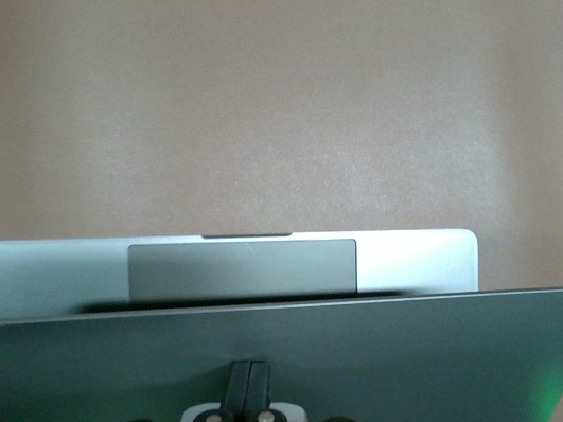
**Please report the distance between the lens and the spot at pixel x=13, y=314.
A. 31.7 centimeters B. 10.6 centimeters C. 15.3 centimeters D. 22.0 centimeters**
D.

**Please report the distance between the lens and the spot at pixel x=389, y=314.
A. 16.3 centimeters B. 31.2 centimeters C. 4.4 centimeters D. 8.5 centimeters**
A.

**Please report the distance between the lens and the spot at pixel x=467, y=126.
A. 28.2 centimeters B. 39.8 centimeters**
A.

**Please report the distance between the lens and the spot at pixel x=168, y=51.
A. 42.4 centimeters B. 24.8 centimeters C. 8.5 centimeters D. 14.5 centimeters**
B.

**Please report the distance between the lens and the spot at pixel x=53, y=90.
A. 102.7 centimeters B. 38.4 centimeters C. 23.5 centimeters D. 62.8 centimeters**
C.

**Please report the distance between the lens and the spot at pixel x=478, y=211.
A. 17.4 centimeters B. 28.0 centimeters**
B.

